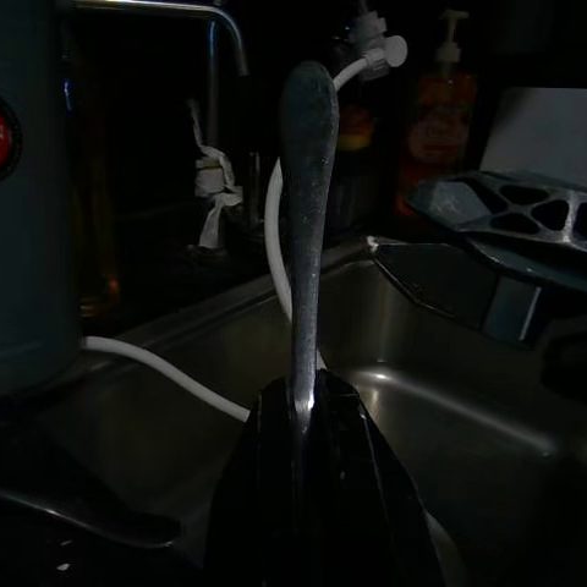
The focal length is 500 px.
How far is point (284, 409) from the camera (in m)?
0.090
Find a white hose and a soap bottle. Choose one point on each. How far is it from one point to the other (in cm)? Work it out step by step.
White hose: pixel (270, 217), depth: about 37.4 cm
Soap bottle: pixel (437, 129), depth: about 63.8 cm
Offset across the image: about 26.7 cm
Depth offset = 63.8 - 37.4 = 26.4 cm
Total distance = sqrt(offset across the image^2 + depth offset^2) = sqrt(26.7^2 + 26.4^2) = 37.5 cm
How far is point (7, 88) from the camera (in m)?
0.248
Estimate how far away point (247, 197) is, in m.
0.483
